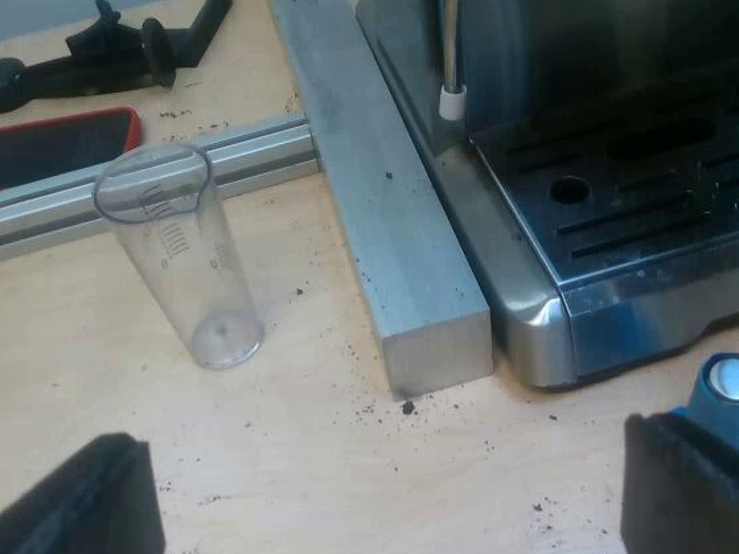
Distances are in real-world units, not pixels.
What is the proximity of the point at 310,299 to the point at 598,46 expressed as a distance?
0.639 feet

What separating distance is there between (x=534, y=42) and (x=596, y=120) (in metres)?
0.055

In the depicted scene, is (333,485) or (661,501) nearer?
(661,501)

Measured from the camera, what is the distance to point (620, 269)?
35.1cm

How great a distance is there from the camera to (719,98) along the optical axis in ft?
1.362

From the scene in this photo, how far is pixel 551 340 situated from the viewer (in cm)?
34.9

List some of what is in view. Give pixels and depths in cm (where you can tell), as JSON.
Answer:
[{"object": "blue tamper", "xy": [731, 390], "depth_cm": 28.7}, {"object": "espresso machine", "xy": [616, 160], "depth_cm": 39.5}, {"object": "clear measuring glass", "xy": [180, 258]}, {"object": "red-rimmed dark tray", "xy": [33, 152], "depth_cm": 53.8}]

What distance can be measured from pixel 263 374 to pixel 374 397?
6.0 cm

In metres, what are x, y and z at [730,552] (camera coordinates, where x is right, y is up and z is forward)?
(0.039, -0.030, 0.088)

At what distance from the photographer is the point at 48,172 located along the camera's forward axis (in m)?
0.521

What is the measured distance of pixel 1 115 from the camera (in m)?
0.603

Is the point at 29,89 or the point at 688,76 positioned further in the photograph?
the point at 29,89

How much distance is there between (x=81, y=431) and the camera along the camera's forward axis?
399 millimetres

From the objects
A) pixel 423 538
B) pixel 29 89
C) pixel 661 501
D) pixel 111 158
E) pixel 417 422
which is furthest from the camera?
pixel 29 89

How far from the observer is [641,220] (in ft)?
1.205

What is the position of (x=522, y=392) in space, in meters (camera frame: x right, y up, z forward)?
(0.072, -0.054, 0.379)

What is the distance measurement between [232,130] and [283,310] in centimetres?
14.0

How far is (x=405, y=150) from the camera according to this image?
43.2 centimetres
